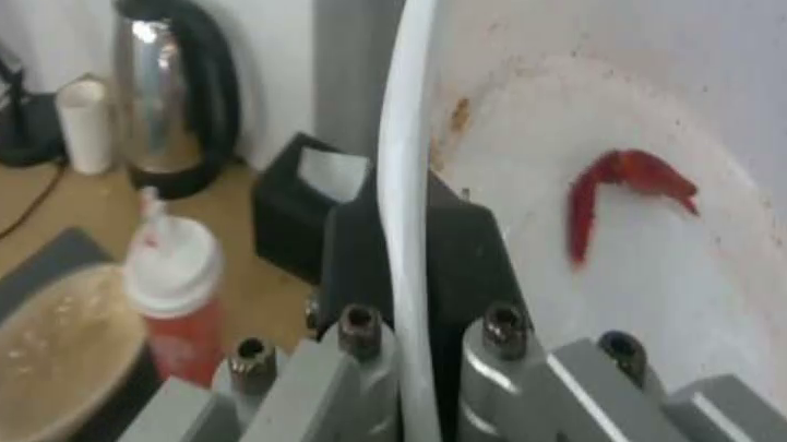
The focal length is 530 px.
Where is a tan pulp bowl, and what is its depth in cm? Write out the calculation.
Location: (60, 354)
Edges: (4, 320), (95, 411)
Apparent size = sqrt((95 - 4)^2 + (411 - 320)^2) = 129 px
Actual size ≈ 13.4 cm
Depth = focal length * actual size / apparent size = 530 * 13.4 / 129 = 55.1 cm
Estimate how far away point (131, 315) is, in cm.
62.3
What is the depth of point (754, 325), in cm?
19.4
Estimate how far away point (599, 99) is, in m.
0.204
